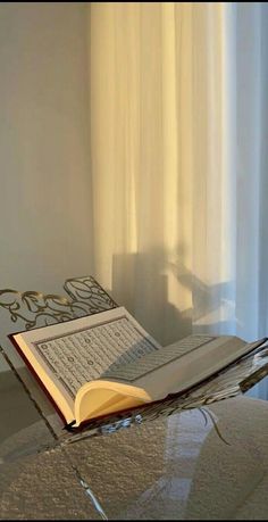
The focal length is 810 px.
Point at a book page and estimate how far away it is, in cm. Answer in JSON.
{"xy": [182, 364], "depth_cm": 101.1}
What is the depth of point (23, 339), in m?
1.085
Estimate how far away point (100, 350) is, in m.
1.139
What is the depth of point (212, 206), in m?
1.306
